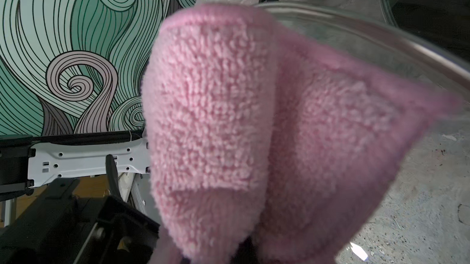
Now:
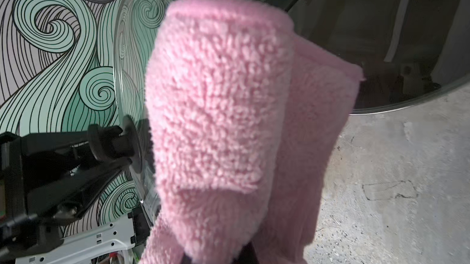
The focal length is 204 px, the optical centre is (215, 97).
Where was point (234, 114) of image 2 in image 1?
moved
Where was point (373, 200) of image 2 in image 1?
[467, 225]
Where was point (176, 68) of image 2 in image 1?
moved
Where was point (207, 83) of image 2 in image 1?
moved
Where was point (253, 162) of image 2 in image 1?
moved
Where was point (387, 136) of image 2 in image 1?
out of view
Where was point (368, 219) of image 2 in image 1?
[448, 240]
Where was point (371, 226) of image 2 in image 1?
[448, 247]
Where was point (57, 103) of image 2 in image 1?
out of view
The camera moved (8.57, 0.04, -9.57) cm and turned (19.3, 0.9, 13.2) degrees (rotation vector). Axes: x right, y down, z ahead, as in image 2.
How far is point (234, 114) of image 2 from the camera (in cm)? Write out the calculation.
Match in image 1: it moved, so can't triangulate
Estimated depth ≈ 5.6 cm
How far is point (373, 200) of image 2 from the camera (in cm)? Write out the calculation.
Match in image 1: (467, 225)
Lens distortion: small, but non-square pixels can throw off triangulation
Estimated depth ≈ 27.4 cm
